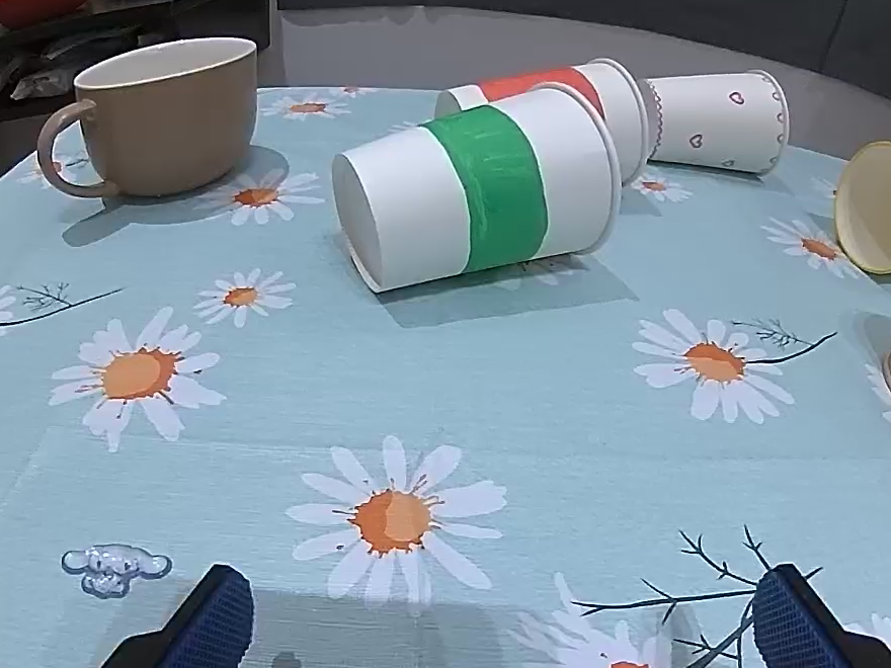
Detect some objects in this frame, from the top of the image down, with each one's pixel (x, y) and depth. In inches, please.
white red paper cup: [625, 102], 11.1 in
brown mug: [174, 116], 9.6 in
white red paper cup: [739, 120], 13.7 in
yellow rimmed paper cup: [535, 173], 8.2 in

